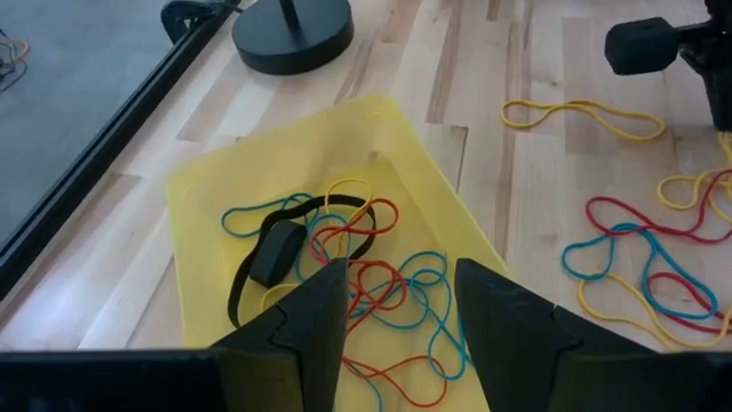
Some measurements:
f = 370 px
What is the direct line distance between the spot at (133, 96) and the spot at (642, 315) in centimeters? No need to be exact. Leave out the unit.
53

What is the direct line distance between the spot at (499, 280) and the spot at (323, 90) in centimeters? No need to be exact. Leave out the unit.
37

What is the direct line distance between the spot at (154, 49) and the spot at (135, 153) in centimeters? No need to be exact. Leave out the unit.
213

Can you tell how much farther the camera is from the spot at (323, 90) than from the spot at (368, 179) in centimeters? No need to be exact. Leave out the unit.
8

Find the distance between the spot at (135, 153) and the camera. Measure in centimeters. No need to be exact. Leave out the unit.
40

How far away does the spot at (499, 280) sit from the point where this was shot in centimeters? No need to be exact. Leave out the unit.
9

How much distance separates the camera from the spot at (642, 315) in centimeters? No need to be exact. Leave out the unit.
25

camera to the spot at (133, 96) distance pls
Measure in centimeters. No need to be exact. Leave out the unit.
42

